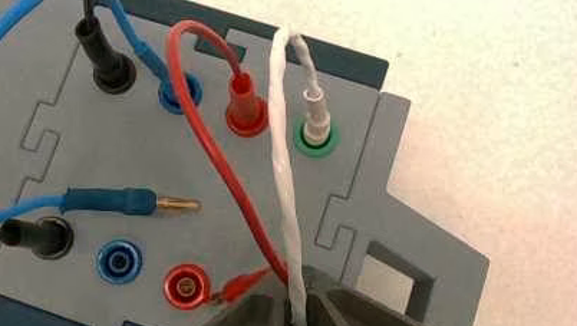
Query: Find the depth of the green-ringed socket @ 316,140.
A. 396 mm
B. 187 mm
Result: B
Query: From this vantage point, how far off is the spot at 91,145?
A. 192 mm
B. 407 mm
Result: A
Query: Looking at this photo, is the spot at 162,127 farther from the camera than the spot at 498,147?
A. No
B. Yes
Result: A
